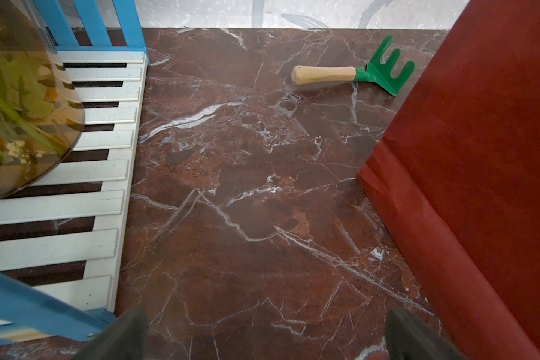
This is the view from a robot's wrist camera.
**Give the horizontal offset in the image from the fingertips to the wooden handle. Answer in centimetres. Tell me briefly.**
I'd say 5.0cm right.

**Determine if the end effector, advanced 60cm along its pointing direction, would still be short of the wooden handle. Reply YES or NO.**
NO

